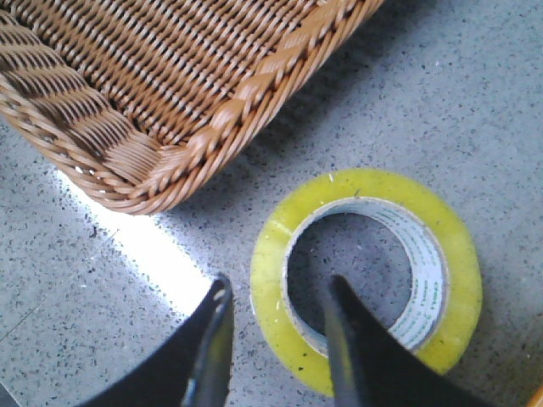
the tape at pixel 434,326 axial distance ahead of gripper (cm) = 6.3
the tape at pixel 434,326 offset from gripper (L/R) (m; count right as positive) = 0.075
